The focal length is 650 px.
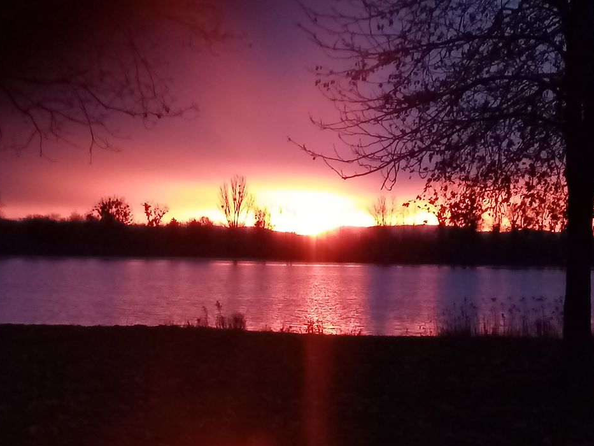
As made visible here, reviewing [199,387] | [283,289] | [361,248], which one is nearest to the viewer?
[199,387]

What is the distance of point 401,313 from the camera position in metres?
22.0

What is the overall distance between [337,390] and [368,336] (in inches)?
161

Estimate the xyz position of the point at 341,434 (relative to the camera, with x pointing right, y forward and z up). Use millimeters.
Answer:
(487, 7085, -2307)

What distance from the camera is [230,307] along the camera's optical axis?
867 inches

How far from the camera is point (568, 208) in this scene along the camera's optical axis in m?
8.86

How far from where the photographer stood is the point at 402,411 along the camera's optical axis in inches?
308

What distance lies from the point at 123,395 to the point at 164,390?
51cm

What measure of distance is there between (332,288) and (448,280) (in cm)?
847

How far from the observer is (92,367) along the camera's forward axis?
898cm

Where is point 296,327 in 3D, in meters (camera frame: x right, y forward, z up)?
(-0.02, 16.64, -2.67)

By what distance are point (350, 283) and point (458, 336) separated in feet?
71.6

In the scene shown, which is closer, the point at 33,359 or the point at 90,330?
the point at 33,359

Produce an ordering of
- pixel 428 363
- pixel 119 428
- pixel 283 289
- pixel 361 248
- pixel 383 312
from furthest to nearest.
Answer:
pixel 361 248, pixel 283 289, pixel 383 312, pixel 428 363, pixel 119 428

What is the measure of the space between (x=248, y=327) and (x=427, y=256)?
1187 inches

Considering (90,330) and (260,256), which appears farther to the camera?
(260,256)

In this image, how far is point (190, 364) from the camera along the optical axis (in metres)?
9.33

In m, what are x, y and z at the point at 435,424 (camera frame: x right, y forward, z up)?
(1.58, 7.41, -2.30)

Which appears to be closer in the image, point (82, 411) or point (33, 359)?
point (82, 411)

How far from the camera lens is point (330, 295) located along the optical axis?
89.5ft

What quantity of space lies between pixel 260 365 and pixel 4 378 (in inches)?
135

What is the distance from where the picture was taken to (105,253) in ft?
173

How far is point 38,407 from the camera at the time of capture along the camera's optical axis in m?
7.30
